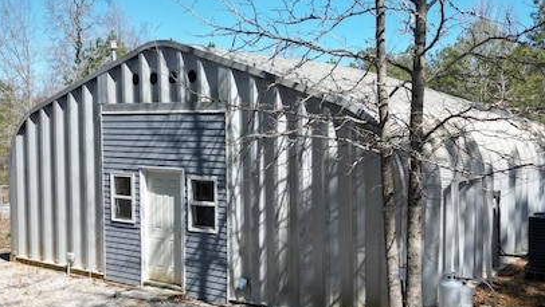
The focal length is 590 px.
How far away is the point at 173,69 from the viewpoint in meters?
10.0

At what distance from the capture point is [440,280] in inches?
290

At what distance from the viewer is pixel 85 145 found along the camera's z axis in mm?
11450

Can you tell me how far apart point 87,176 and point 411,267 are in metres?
7.15

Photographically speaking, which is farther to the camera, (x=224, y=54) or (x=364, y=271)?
(x=224, y=54)

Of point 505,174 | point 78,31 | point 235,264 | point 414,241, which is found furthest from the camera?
point 78,31

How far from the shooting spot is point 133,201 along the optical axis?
34.8 ft

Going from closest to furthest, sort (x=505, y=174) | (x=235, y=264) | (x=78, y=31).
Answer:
(x=235, y=264), (x=505, y=174), (x=78, y=31)

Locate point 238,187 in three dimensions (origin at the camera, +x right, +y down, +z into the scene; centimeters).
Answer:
(-54, 53, 924)

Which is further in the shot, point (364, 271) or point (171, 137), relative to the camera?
point (171, 137)

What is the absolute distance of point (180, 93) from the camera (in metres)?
10.0

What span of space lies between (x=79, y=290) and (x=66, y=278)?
1054 millimetres

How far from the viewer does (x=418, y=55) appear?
6.21 meters

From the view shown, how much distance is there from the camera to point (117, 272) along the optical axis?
35.6 feet

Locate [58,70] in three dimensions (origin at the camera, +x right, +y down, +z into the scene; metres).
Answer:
(-11.41, -4.43, 31.76)

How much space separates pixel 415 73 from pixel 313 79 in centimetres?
328

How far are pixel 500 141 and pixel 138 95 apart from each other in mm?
7244

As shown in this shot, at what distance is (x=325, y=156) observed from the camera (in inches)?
327

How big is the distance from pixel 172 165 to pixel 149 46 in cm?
211

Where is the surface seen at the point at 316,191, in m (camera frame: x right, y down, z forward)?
(0.63, 0.54, 8.36)

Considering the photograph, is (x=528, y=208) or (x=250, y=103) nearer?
(x=250, y=103)

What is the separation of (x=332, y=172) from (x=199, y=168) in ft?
8.40

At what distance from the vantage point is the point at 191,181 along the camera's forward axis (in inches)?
388
